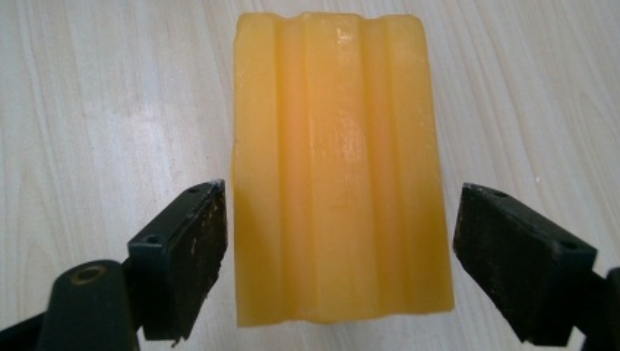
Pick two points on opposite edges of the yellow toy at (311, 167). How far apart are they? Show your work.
Real size ≈ 7.3 cm
Opposite edges: (231, 171), (440, 162)
Size in pixels = √((440 − 231)² + (171 − 162)²) = 209 px
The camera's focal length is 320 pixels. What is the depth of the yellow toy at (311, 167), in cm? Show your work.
Distance from the camera = focal length × real size / size in pixels = 320 × 7.3 / 209 = 11.2 cm
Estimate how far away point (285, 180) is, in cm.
10.7
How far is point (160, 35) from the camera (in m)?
0.20
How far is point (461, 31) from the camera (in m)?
0.21
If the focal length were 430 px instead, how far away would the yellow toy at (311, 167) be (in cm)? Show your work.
Distance from the camera = focal length × real size / size in pixels = 430 × 7.3 / 209 = 15.0 cm
